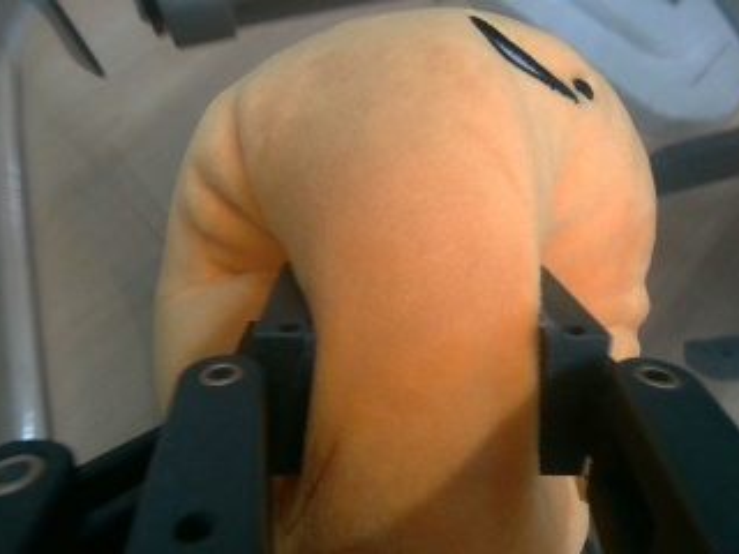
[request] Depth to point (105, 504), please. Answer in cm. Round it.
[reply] 7
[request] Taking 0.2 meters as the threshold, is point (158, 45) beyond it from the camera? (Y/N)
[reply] Y
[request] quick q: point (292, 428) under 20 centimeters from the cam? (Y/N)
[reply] Y
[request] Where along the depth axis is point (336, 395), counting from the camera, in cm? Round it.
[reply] 8
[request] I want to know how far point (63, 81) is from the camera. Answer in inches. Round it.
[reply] 9
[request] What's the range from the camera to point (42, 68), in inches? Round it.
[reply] 10
